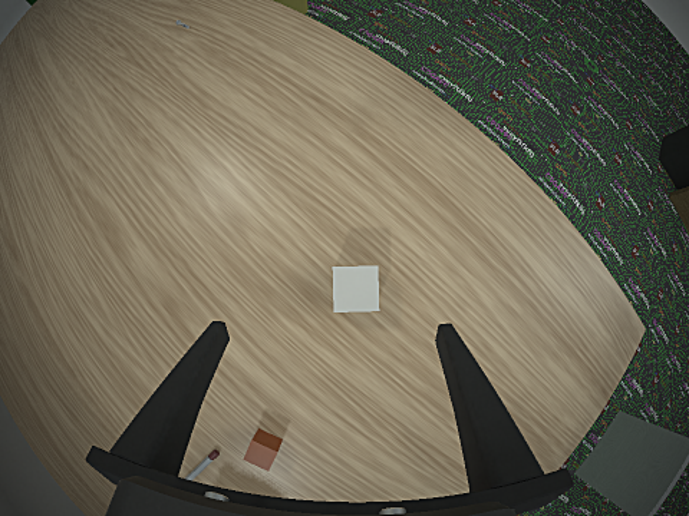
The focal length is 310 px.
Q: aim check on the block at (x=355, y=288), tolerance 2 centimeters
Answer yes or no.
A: no
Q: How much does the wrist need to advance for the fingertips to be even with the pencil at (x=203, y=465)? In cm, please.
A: roughly 2 centimeters
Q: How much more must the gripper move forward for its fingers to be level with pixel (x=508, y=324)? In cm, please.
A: roughly 12 centimeters
